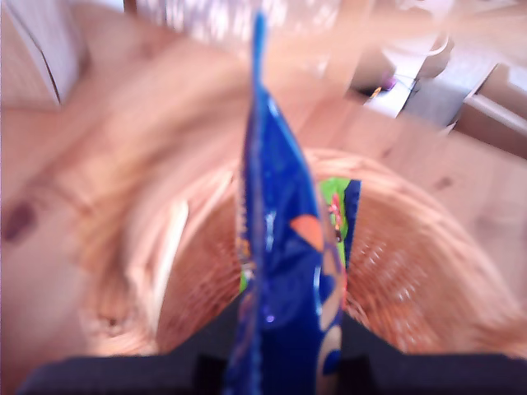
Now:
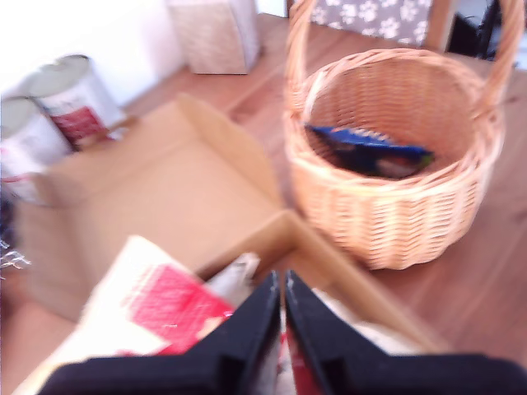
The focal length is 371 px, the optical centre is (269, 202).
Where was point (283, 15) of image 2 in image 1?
[123, 10]
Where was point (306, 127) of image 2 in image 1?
hidden
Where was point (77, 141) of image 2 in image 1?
out of view
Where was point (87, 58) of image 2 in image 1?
out of view
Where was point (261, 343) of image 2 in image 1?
on the gripper
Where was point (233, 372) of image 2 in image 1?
on the gripper
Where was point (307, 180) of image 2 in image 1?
out of view
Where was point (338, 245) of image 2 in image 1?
out of view
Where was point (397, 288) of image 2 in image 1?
out of view
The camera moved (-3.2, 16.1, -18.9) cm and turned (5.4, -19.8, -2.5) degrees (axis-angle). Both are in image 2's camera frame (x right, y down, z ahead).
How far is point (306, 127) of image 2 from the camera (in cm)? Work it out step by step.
Match in image 1: hidden, so can't triangulate
Estimated depth: about 35.7 cm
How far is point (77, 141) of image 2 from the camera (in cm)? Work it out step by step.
Match in image 1: out of view, so can't triangulate
Estimated depth: about 55.1 cm
